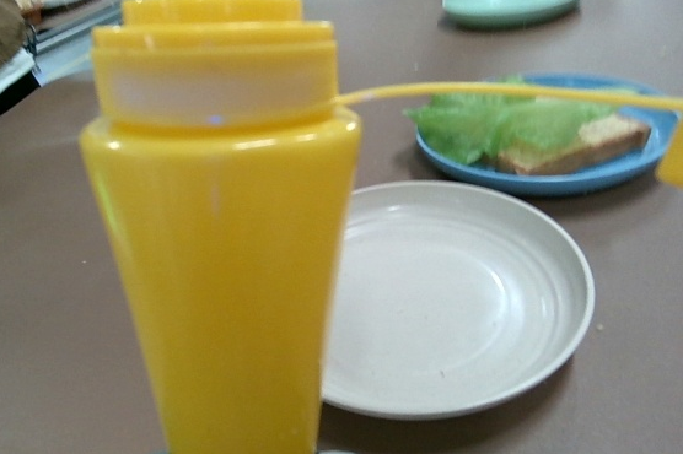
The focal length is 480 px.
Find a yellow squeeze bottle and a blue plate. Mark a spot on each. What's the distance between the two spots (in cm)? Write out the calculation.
Yellow squeeze bottle: at (220, 150), depth ~ 5.9 cm
Blue plate: at (622, 168), depth ~ 32.4 cm
Difference in the image plane ~ 24.1 cm
Depth difference = 32.4 - 5.9 = 26.5 cm
Straight-line distance = sqrt(difference in the image plane**2 + depth difference**2) = sqrt(24.1**2 + 26.5**2) = 35.8 cm
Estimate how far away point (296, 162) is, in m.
0.06
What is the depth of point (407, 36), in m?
0.70
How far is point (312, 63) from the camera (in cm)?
6.1
